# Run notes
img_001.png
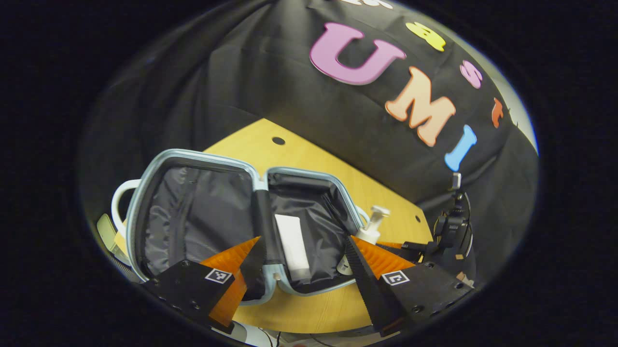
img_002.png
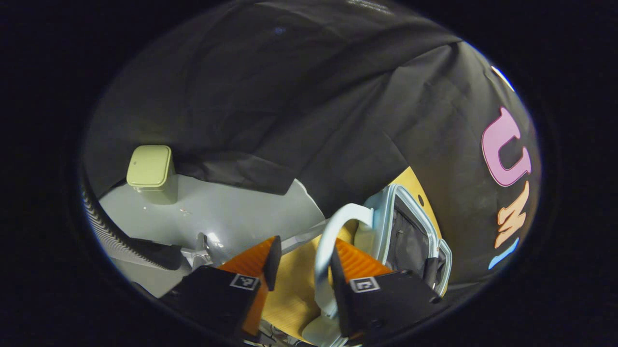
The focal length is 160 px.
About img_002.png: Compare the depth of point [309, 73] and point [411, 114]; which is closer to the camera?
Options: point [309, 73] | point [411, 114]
point [309, 73]
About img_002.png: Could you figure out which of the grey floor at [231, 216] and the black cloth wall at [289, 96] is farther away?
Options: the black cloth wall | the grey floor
the grey floor
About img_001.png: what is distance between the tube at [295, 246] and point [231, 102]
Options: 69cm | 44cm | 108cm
69cm
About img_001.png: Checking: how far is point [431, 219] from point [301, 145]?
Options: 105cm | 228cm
105cm
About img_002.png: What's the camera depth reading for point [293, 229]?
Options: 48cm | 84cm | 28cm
84cm
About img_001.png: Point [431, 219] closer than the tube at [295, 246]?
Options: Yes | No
No
